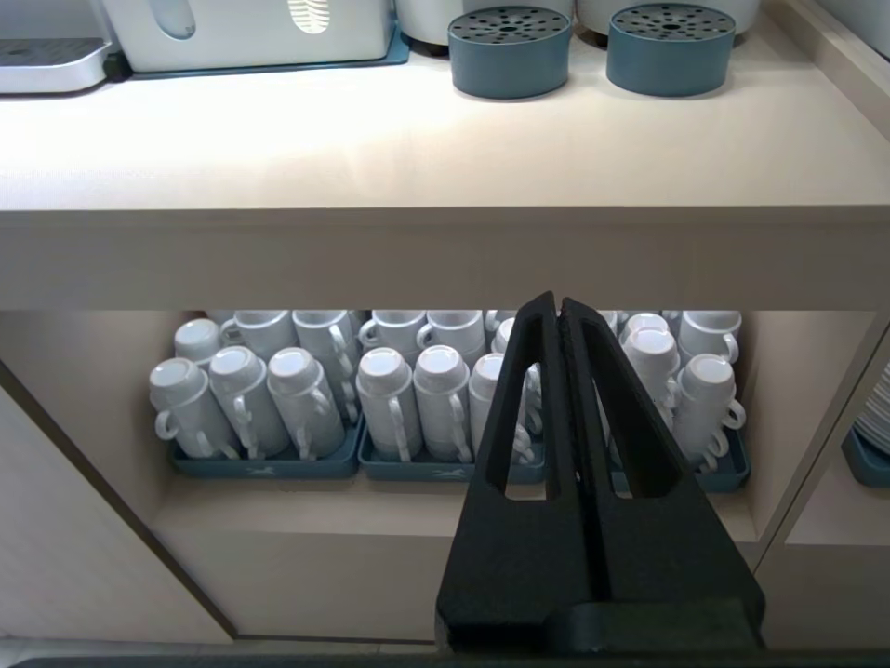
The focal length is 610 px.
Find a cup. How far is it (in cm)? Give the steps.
Location: (296, 382)
Edges: (279, 414), (330, 392)
Size in pixels = √((330 − 279)² + (414 − 392)²) = 56 px
Physical size ≈ 7.8 cm
Distance from the camera = focal length × physical size ÷ size in pixels = 610 × 7.8 ÷ 56 = 85.0 cm
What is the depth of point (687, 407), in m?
0.78
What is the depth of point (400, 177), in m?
0.47
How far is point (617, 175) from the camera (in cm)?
46.5
